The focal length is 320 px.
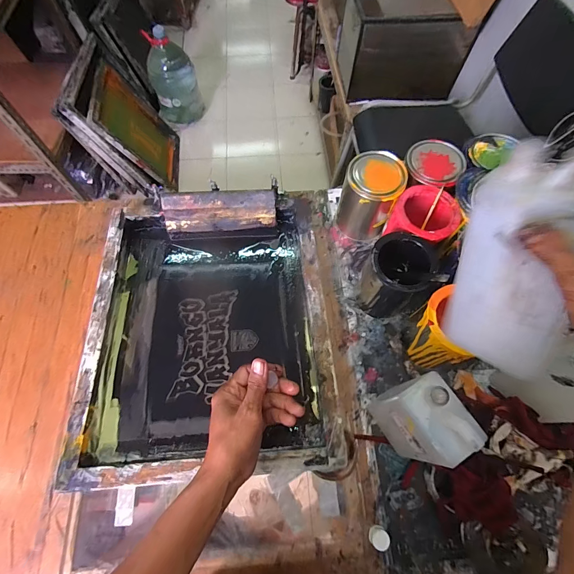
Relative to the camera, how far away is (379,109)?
959 millimetres

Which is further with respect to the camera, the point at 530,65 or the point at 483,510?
the point at 530,65

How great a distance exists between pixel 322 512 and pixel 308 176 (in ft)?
5.063

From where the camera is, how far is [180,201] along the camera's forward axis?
0.633m

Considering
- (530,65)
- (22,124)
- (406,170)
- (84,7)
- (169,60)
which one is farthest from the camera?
(169,60)

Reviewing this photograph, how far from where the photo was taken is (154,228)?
0.671 meters

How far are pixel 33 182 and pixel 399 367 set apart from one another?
186.0cm

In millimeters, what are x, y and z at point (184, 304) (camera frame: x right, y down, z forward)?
(-193, 32, 608)

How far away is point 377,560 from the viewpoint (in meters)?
0.479

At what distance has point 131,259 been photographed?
648 millimetres

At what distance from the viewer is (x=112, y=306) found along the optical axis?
0.575 metres

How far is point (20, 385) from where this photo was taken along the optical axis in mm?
558

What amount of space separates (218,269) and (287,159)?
1.286 meters

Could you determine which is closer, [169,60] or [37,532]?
[37,532]

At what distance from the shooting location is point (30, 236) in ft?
2.234

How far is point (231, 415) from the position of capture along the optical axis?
358 millimetres

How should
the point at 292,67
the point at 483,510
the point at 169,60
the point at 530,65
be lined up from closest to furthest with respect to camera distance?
the point at 483,510
the point at 530,65
the point at 169,60
the point at 292,67

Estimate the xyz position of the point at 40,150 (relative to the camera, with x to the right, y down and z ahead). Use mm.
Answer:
(-881, -488, 1153)

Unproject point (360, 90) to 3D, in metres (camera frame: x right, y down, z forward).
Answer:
(0.257, -0.684, 1.125)

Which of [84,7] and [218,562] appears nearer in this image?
[218,562]

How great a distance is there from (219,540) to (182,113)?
1865 mm

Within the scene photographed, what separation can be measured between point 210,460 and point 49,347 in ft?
1.426

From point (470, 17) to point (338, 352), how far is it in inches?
38.91
